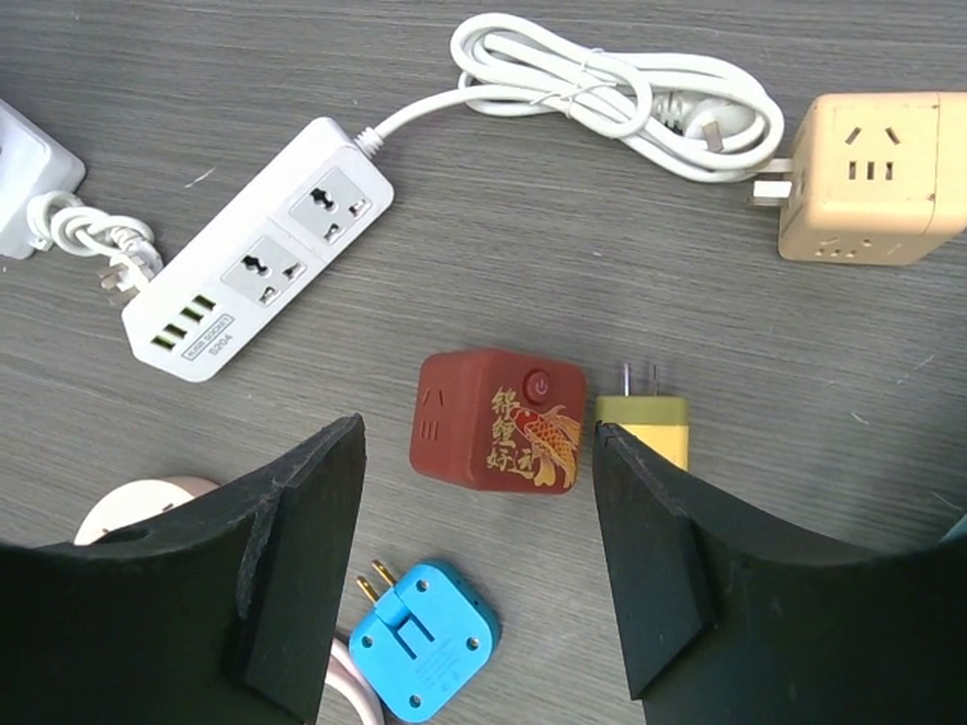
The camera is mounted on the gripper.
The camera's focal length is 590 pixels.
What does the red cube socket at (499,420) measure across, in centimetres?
approx. 7 cm
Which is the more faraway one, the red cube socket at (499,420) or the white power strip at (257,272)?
the white power strip
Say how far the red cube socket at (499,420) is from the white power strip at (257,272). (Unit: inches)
approx. 6 in
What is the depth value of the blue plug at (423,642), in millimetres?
approx. 283 mm
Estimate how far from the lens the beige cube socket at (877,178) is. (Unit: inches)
approx. 9 in
